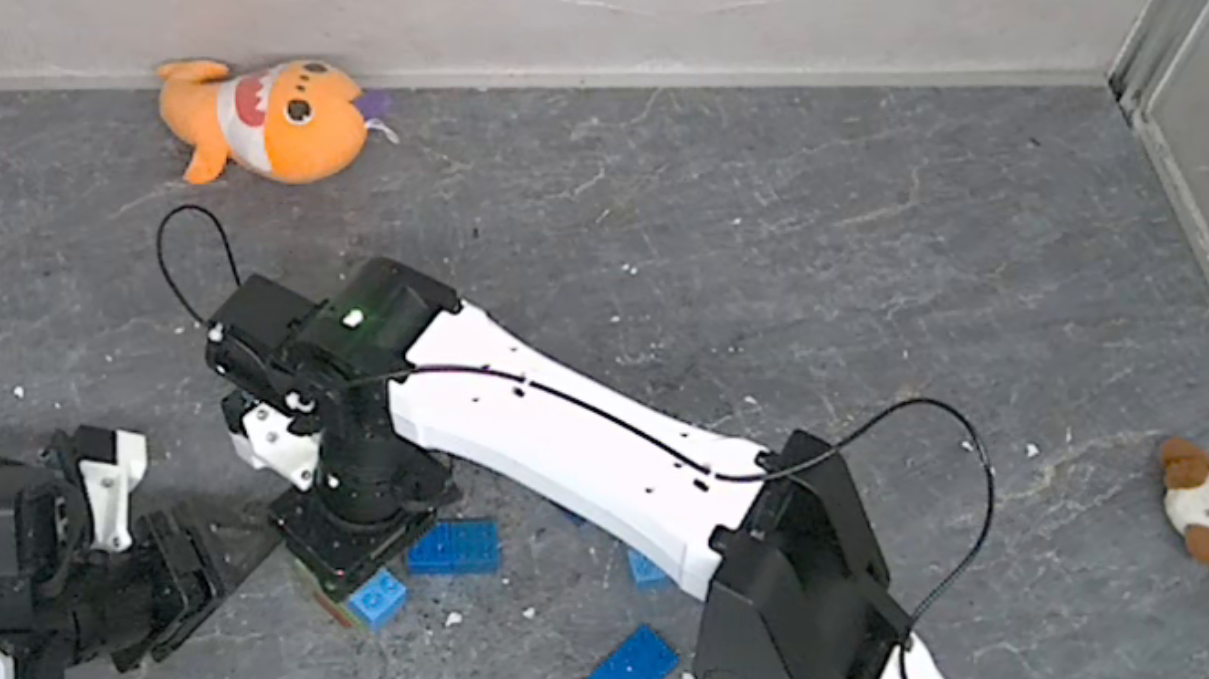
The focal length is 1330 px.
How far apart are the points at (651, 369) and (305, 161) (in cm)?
32.7
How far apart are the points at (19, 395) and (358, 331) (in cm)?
46.6
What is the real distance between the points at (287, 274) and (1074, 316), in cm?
63.9
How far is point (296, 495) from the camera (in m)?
0.805
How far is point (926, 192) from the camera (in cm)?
115.6
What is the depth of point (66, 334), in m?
1.066
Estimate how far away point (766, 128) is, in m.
1.201
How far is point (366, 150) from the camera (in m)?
1.137
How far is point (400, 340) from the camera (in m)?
0.670
